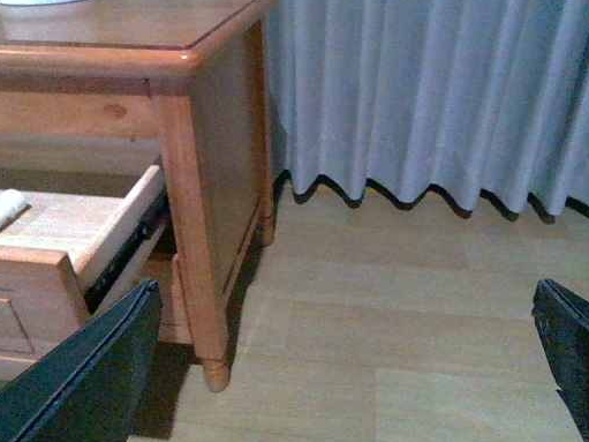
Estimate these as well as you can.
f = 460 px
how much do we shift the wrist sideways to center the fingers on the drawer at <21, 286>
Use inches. 8in left
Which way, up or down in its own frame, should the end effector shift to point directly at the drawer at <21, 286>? down
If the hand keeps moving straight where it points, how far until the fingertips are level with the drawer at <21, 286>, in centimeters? 17cm
